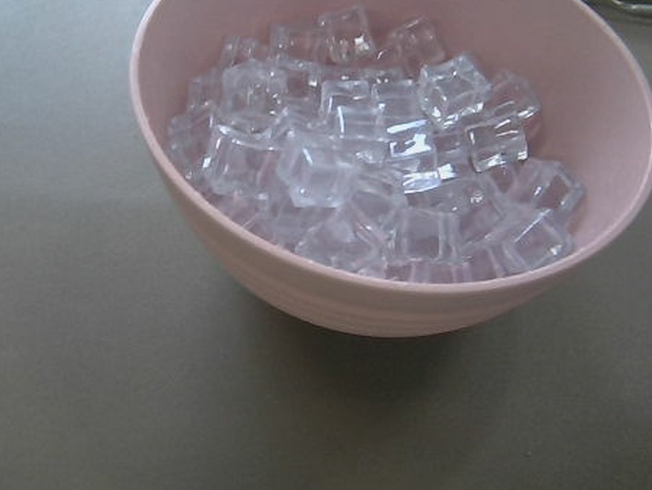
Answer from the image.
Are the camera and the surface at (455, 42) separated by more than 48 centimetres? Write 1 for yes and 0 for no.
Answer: 0
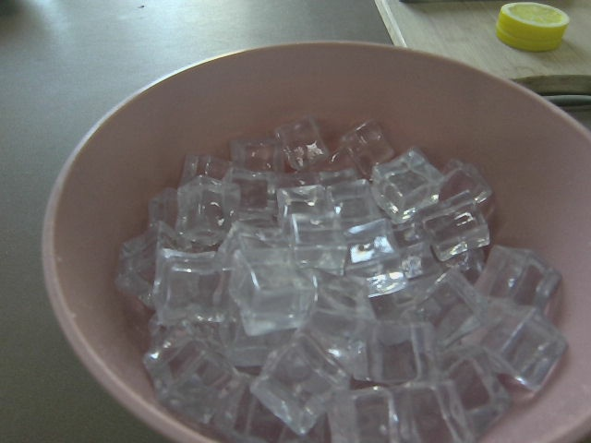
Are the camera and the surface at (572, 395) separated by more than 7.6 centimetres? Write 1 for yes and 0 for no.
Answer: 1
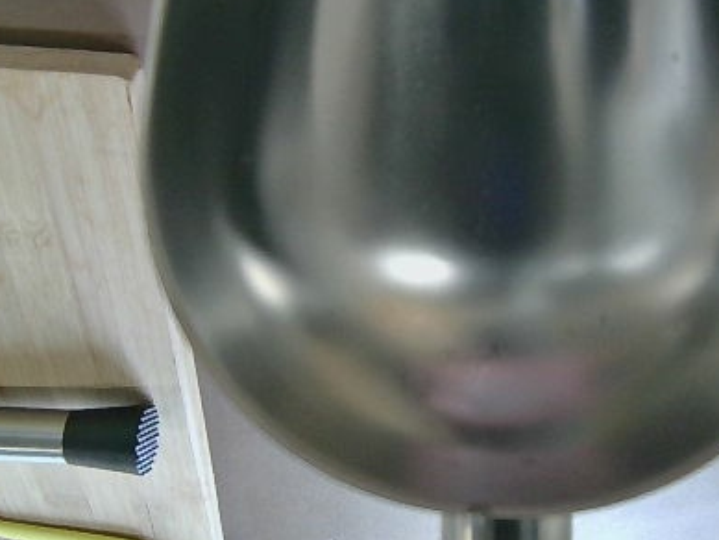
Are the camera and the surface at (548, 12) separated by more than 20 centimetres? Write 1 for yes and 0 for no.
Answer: 0
